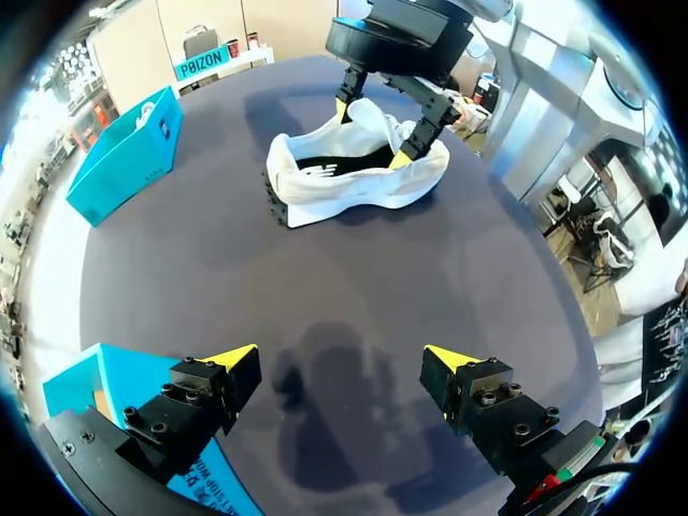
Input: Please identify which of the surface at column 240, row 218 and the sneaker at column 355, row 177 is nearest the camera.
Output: the sneaker at column 355, row 177
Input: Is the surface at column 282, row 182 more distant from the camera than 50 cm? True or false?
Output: false
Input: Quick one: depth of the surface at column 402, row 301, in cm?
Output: 26.9 cm
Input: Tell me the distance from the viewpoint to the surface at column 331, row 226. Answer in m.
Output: 0.312 m
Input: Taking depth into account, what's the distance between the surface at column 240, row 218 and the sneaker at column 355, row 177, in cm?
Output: 18.2 cm
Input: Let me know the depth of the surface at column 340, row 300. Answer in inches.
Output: 10.6 in
